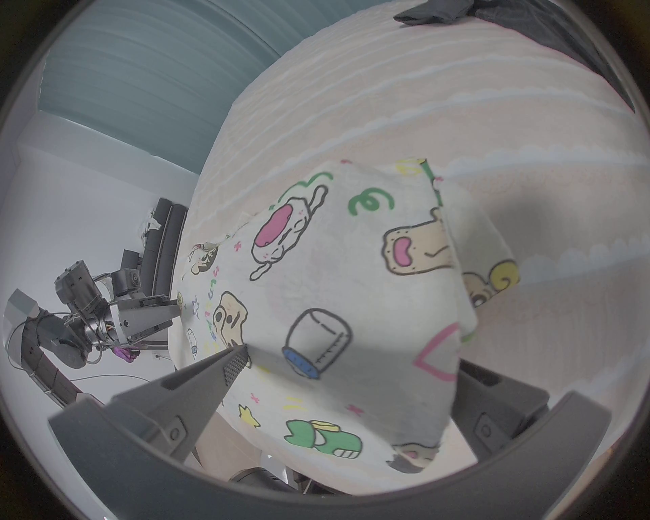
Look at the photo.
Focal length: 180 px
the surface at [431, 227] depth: 7 centimeters.
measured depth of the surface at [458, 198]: 9 centimeters.
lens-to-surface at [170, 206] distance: 154 centimeters.
